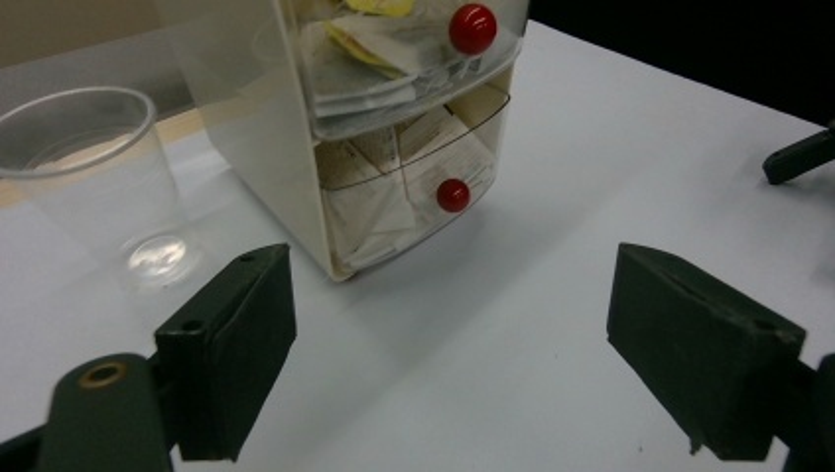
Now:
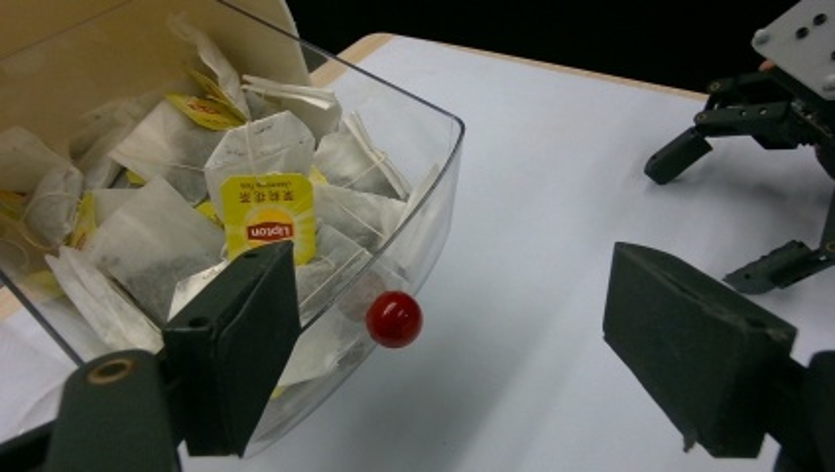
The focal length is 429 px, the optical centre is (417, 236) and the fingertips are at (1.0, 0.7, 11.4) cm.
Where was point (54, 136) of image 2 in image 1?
out of view
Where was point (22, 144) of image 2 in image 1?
out of view
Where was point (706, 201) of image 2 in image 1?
[818, 207]
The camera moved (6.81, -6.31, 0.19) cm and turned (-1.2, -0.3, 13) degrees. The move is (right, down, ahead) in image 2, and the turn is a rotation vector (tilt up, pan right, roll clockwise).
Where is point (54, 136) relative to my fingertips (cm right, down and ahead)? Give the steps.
Same point in image 1: out of view, so can't triangulate
Depth ~ 17.5 cm
Right of the camera ~ -15.0 cm
Down from the camera ~ -4.1 cm
Offset = (right, down, depth) - fingertips = (-15.0, -4.1, 17.5) - (1.0, 0.7, 11.4) = (-16.0, -4.8, 6.1) cm
Would closing now pinch that exact spot? no
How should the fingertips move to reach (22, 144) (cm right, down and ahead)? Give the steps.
Same point in image 1: out of view, so can't triangulate
Depth ~ 16.3 cm
Right of the camera ~ -15.2 cm
Down from the camera ~ -3.5 cm
Offset = (right, down, depth) - fingertips = (-15.2, -3.5, 16.3) - (1.0, 0.7, 11.4) = (-16.2, -4.2, 4.9) cm
Would closing now pinch that exact spot? no
